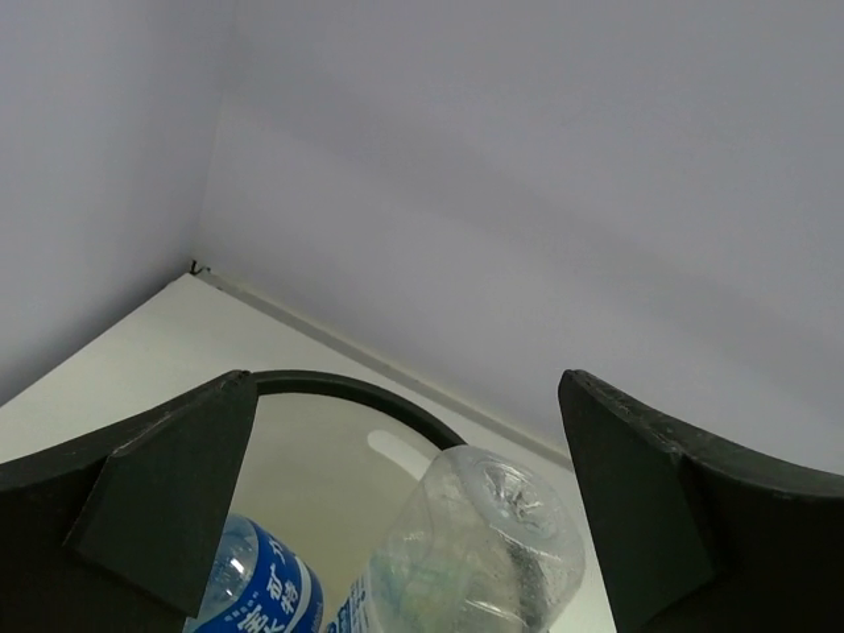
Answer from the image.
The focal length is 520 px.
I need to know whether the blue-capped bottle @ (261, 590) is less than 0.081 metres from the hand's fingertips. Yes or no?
no
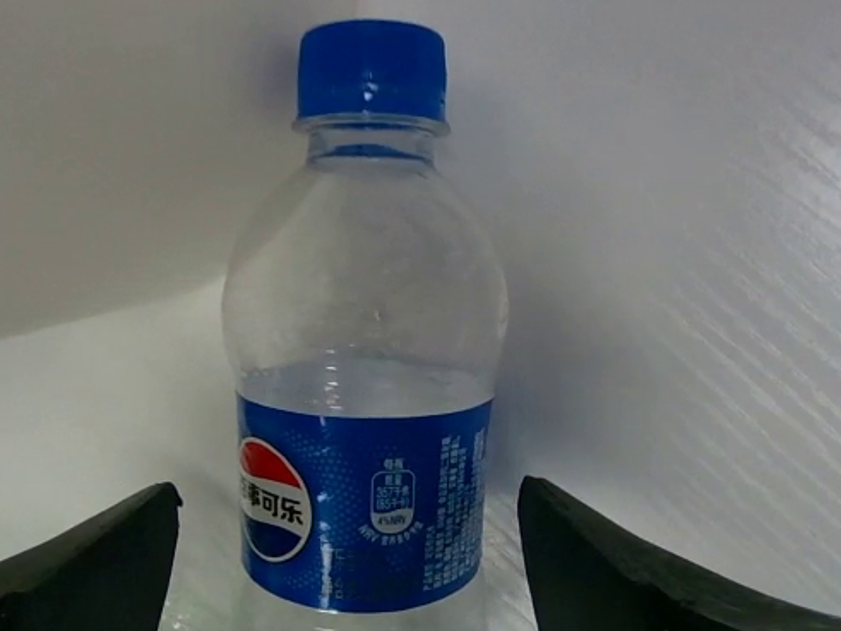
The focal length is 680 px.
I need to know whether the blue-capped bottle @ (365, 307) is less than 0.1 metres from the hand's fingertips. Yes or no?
yes
